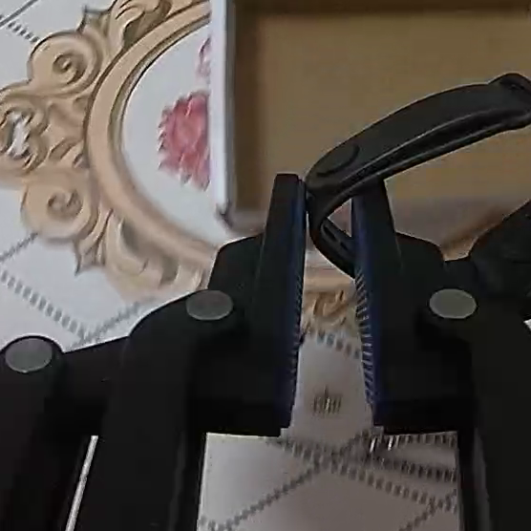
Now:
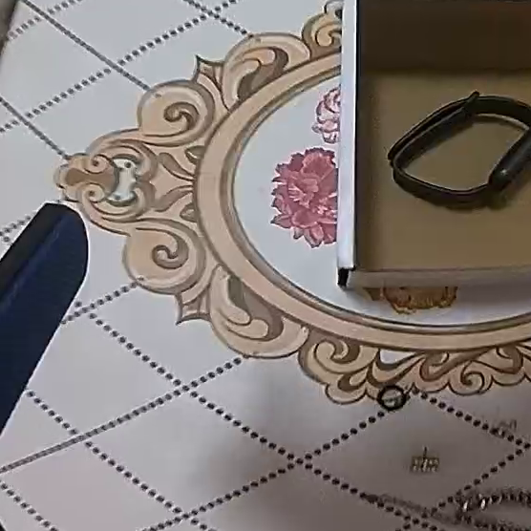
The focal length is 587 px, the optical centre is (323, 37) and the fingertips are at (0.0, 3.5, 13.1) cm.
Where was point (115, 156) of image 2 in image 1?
[8, 110]
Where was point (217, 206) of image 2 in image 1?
[106, 154]
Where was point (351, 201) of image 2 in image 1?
[222, 142]
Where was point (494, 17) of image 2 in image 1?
out of view
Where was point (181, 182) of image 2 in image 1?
[72, 132]
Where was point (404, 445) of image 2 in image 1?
[306, 386]
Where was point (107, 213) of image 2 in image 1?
[4, 168]
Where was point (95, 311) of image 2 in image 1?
out of view
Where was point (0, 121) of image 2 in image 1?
out of view
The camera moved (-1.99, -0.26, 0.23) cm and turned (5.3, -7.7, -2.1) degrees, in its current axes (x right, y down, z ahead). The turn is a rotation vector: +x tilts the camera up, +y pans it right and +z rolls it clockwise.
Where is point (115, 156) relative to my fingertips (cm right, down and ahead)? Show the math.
Same point in image 1: (8, 110)
Lens distortion: too large to triangulate
Depth ≈ 28.2 cm
Right of the camera ≈ -10.6 cm
Down from the camera ≈ 6.0 cm
From the fingertips = (right, down, depth) − fingertips = (-10.6, 6.0, 28.2) − (0.0, 3.5, 13.1) = (-10.6, 2.5, 15.1) cm
Between the fingers? no
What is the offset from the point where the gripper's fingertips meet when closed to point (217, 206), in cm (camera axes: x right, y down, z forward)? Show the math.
Same point in image 1: (106, 154)
Lens distortion: too large to triangulate
Depth ≈ 27.0 cm
Right of the camera ≈ -5.1 cm
Down from the camera ≈ 8.1 cm
From the fingertips = (right, down, depth) − fingertips = (-5.1, 8.1, 27.0) − (0.0, 3.5, 13.1) = (-5.1, 4.6, 13.9) cm
Between the fingers? no
